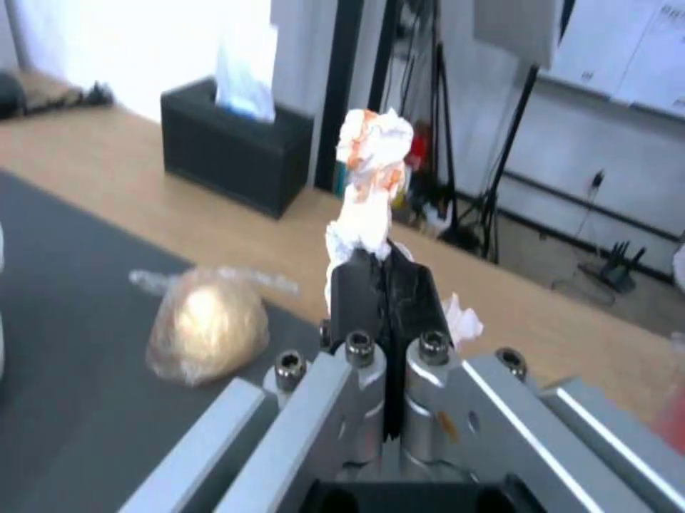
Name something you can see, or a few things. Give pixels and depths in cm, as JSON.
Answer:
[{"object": "tissue wad", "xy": [371, 177], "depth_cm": 14.0}]

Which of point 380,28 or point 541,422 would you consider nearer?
point 541,422

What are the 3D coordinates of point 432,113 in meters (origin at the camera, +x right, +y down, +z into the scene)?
(0.635, -0.771, 2.481)

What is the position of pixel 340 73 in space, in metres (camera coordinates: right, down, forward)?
(-0.007, -0.270, 0.677)

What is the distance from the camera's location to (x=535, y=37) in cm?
130.3

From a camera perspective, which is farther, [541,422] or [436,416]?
[436,416]

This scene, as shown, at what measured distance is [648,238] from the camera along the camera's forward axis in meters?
2.446

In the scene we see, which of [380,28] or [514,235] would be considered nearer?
[380,28]

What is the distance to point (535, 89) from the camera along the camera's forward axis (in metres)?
2.344

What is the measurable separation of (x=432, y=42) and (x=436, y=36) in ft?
0.162

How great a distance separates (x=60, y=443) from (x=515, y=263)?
7.951ft

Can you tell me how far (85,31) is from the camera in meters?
0.654

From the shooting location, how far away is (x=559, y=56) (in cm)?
211.0

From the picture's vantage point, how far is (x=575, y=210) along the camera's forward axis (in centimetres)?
248.8

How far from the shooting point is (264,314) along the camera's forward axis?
0.352 m

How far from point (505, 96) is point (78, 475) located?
8.934 feet

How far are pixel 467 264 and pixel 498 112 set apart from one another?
88.47 inches

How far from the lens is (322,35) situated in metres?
0.756
